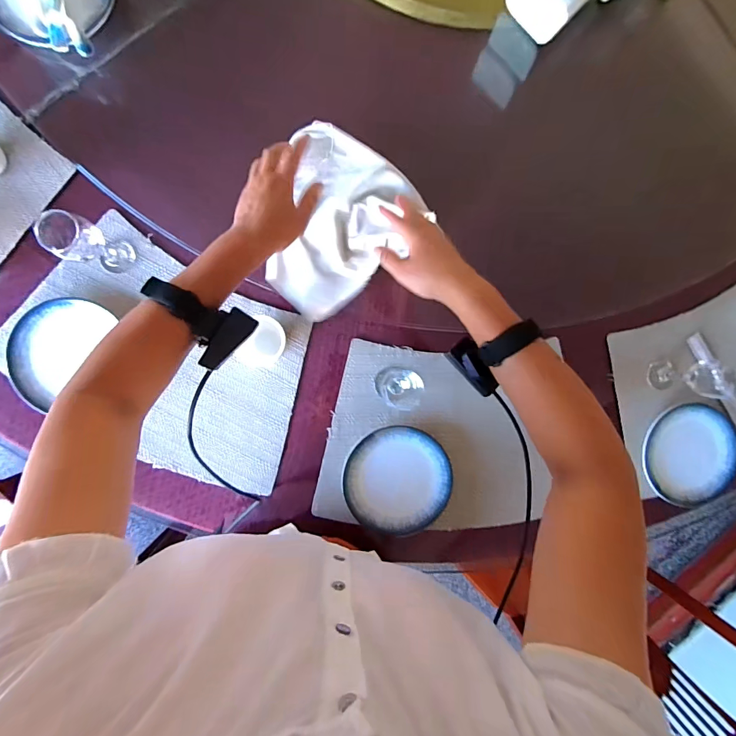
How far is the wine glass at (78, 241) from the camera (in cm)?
54.5
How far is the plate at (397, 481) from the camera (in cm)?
64.9
